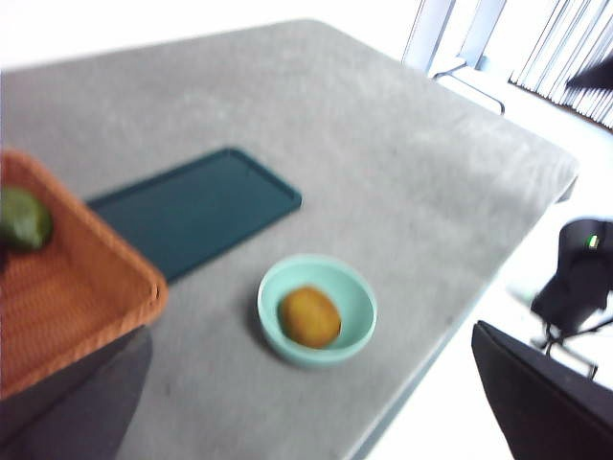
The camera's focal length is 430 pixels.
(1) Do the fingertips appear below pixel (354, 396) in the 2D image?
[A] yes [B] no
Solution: [B] no
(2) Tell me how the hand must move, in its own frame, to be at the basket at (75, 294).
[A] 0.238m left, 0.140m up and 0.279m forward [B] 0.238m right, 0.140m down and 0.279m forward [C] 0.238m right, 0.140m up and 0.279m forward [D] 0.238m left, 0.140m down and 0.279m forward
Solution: [D] 0.238m left, 0.140m down and 0.279m forward
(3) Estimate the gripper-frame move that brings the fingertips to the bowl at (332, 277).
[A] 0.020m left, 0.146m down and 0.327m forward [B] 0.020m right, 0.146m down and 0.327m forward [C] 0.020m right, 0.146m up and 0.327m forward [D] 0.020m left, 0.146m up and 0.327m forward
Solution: [B] 0.020m right, 0.146m down and 0.327m forward
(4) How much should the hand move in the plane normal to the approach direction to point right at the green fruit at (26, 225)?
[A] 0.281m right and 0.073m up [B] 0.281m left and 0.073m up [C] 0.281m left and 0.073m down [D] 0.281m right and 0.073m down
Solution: [C] 0.281m left and 0.073m down
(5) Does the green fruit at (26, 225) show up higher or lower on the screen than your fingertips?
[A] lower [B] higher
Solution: [B] higher
